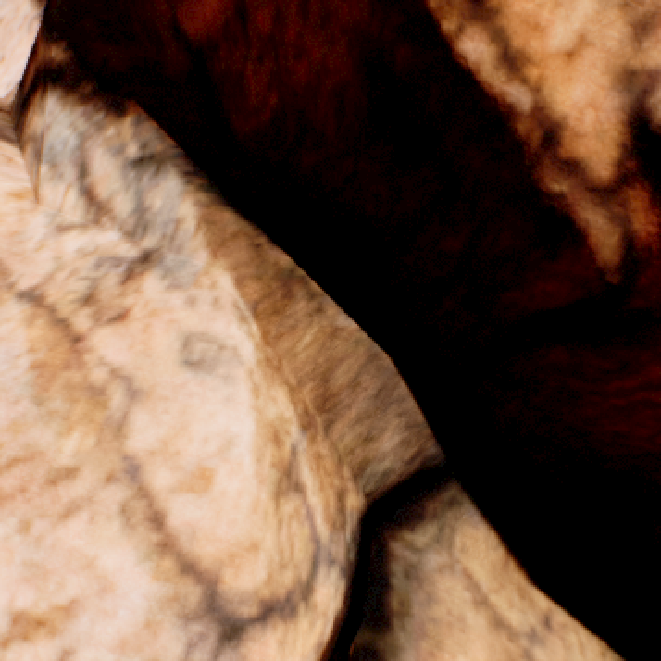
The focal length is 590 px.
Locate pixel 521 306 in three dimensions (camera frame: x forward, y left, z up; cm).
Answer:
(392, -125, 15)

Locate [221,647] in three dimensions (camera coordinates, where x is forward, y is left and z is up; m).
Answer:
(2.68, 0.51, -1.48)

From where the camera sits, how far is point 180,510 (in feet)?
9.91

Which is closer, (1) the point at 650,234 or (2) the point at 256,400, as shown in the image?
(1) the point at 650,234

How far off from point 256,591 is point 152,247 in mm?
2402

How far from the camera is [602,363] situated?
384cm

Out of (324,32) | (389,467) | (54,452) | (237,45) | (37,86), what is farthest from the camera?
(37,86)

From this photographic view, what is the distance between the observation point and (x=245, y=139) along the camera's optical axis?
4.64 meters

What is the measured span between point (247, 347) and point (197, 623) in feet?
5.36

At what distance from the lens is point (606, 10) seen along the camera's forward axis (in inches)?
124

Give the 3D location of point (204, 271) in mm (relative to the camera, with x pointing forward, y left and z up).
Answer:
(3955, 838, 384)

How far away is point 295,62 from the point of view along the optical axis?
3.72 metres

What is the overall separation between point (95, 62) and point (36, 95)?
78cm

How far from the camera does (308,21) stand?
350 centimetres

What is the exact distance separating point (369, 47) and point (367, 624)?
3547 millimetres

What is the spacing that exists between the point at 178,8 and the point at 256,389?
8.54 ft

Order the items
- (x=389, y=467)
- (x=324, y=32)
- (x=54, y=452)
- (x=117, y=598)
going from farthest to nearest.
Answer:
(x=389, y=467)
(x=324, y=32)
(x=54, y=452)
(x=117, y=598)

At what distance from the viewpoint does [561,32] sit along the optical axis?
3.23m

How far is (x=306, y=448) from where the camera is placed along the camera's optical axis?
12.6 ft

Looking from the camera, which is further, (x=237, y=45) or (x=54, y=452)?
(x=237, y=45)

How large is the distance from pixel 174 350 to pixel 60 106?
2.24m

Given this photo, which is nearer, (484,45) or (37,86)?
(484,45)

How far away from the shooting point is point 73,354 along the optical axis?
137 inches
